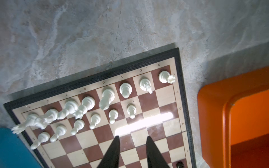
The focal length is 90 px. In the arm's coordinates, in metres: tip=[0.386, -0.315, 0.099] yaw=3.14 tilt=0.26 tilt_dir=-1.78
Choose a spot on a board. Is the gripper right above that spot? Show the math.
Board: at (147, 100)
Where the gripper would land: (129, 109)
Gap right in the picture ≈ 0.031 m
Gap up in the picture ≈ 0.013 m
Picture right, in the arm's axes = (cos(yaw), sin(yaw)) = (cos(3.14), sin(3.14)) = (-1.000, 0.002)
Picture up, in the arm's axes = (-sin(yaw), cos(yaw)) = (-0.002, -1.000)
Move = gap right × picture right + gap up × picture up = 0.031 × (-1.000, 0.002) + 0.013 × (-0.002, -1.000) = (-0.031, -0.013) m
Target = tip + move = (0.386, -0.315) + (-0.031, -0.013) = (0.355, -0.328) m
Length of the move = √((-0.031)² + (-0.013)²) = 0.034 m
Lined up (within 0.02 m)? 0.034 ≥ 0.02, so no
